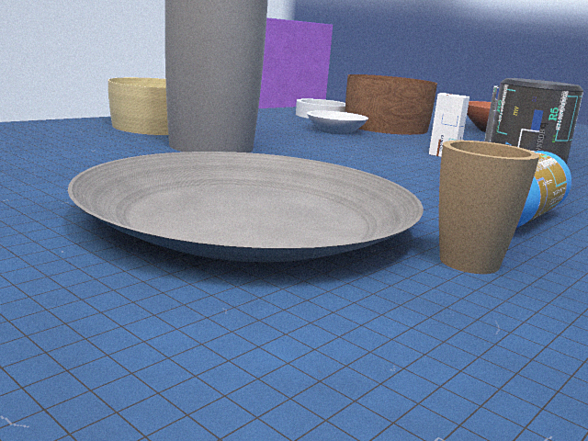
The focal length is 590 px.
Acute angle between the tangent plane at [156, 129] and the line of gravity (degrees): 9°
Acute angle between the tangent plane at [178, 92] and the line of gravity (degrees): 3°
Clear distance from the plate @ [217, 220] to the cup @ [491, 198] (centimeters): 1.2 centimetres
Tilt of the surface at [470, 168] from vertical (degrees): 3°
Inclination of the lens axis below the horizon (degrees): 18°
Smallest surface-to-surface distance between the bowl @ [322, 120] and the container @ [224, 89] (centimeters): 15.1 centimetres
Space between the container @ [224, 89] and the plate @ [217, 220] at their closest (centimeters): 9.9 centimetres
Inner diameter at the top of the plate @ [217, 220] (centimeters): 24.5 centimetres
